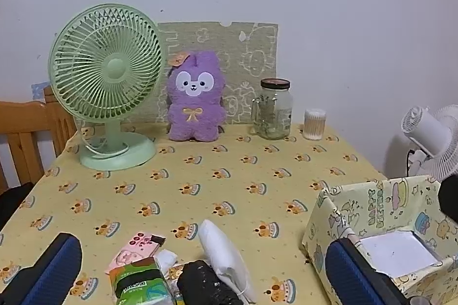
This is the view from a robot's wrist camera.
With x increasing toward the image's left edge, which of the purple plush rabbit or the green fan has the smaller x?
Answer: the purple plush rabbit
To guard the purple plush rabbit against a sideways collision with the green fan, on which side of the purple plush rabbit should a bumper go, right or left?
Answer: left
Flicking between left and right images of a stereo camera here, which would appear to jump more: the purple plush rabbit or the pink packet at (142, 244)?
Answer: the pink packet
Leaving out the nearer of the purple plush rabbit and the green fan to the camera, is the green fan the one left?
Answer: no
